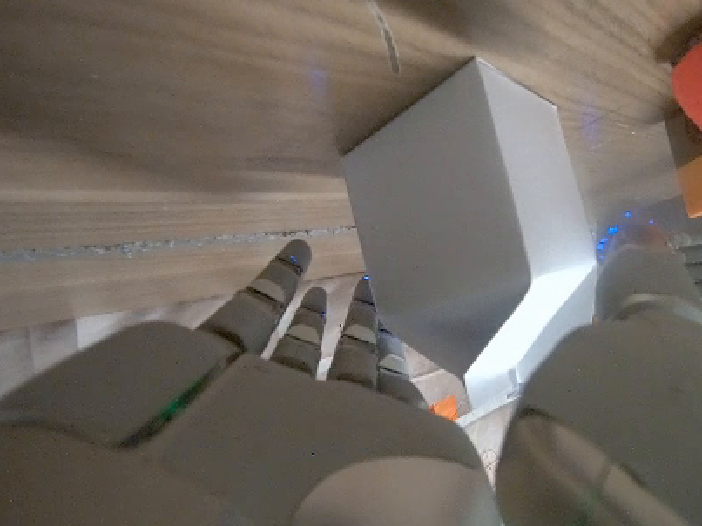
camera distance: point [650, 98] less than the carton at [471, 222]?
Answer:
No
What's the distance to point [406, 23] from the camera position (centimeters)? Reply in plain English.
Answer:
Measured from the camera, point [406, 23] is 11.3 cm away.
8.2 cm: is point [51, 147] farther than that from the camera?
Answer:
Yes
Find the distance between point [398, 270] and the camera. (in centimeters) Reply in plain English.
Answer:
In this image, the depth of point [398, 270] is roughly 15.5 cm.
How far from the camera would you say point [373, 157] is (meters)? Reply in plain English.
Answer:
Along the camera's viewing axis, point [373, 157] is 0.166 m out.
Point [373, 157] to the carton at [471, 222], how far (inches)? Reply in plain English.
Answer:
The carton at [471, 222] lies at a distance from point [373, 157] of about 2.1 in.
